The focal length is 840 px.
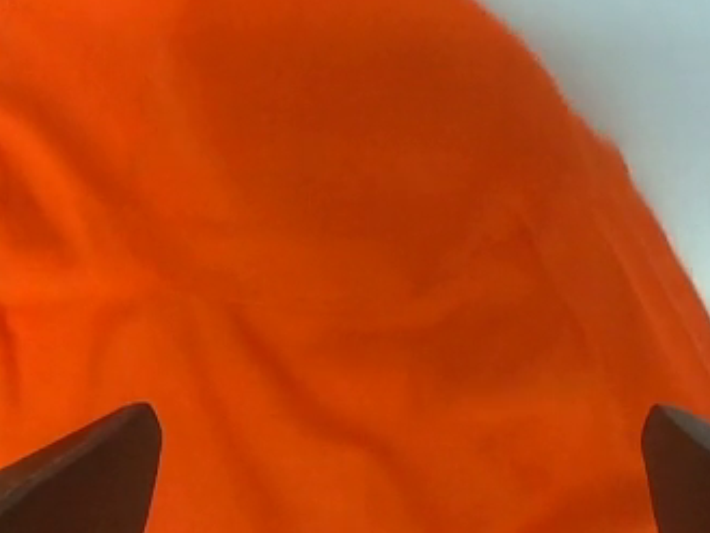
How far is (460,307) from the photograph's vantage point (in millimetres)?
260

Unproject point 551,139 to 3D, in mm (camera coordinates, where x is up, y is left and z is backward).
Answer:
(38, -59, -252)

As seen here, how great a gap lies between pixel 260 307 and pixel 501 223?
0.081 meters

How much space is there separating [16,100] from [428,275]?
0.140 meters

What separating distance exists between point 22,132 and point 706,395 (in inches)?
9.05

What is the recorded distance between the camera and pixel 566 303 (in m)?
0.256

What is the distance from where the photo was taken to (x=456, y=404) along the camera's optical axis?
0.265 meters

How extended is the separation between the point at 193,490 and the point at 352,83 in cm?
14.5

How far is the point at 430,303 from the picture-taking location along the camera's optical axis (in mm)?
262

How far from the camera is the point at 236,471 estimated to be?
0.921 ft

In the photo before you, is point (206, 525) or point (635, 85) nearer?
point (635, 85)

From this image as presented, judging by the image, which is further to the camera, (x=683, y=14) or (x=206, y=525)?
(x=206, y=525)

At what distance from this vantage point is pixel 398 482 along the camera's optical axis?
0.273 meters

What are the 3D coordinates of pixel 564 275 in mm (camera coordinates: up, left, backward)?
(-3, -64, -255)

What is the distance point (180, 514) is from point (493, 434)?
0.111 metres

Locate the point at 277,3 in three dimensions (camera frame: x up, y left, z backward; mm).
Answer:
(78, 23, -259)

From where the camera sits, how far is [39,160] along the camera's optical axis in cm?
27.2

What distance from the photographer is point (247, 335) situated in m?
0.272

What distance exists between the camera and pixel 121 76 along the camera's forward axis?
10.58 inches

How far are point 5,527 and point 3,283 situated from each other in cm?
19.7
